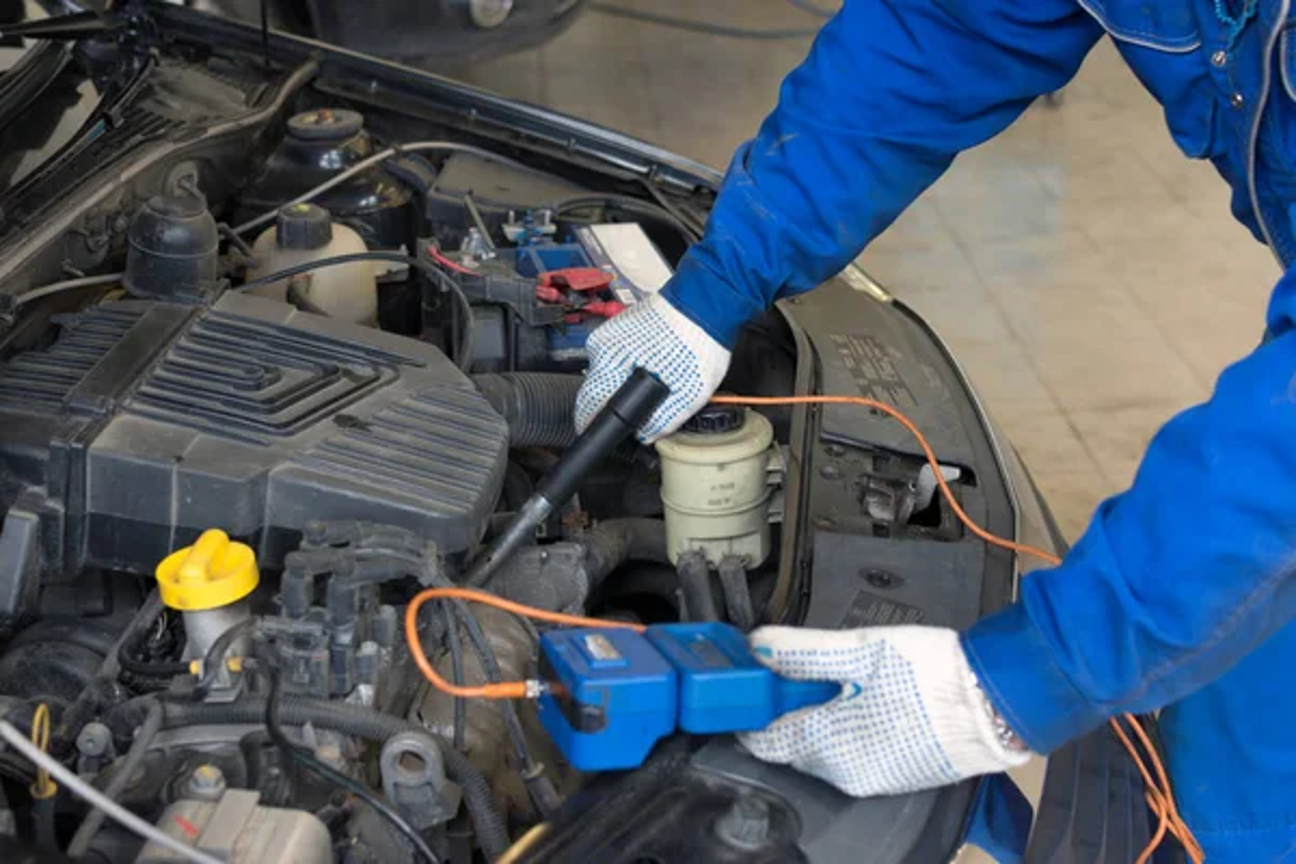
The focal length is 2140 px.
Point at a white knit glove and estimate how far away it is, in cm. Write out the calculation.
Position in the image: (882, 711)
Edges: (752, 649), (1029, 752)
Apparent span = √((1029 − 752)² + (752 − 649)²) = 296 px
Actual span ≈ 18.1 cm
Depth = focal length × actual span ÷ apparent span = 2140 × 18.1 ÷ 296 = 130.9 cm
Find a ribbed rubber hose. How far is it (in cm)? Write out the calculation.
Position in the image: (534, 407)
Edges: (474, 376), (575, 426)
Apparent span = √((575 − 474)² + (426 − 376)²) = 113 px
Actual span ≈ 8.9 cm
Depth = focal length × actual span ÷ apparent span = 2140 × 8.9 ÷ 113 = 168.5 cm
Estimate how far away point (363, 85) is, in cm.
224.1
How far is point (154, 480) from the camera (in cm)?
138.8
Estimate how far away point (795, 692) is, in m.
1.323
